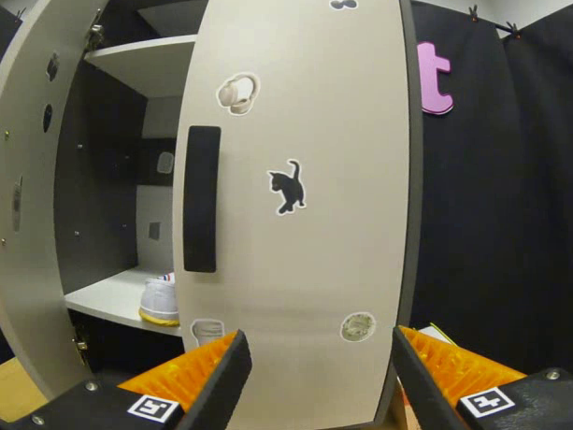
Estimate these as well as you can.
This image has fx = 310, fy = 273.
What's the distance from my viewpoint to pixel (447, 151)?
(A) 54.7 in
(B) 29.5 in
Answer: B
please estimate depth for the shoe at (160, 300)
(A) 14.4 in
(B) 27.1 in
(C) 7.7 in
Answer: A
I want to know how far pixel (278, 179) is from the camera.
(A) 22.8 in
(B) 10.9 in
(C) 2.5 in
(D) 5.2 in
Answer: B
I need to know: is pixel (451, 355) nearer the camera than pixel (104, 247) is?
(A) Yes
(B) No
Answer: A
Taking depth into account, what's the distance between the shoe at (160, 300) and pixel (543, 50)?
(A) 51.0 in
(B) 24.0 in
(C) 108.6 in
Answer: A
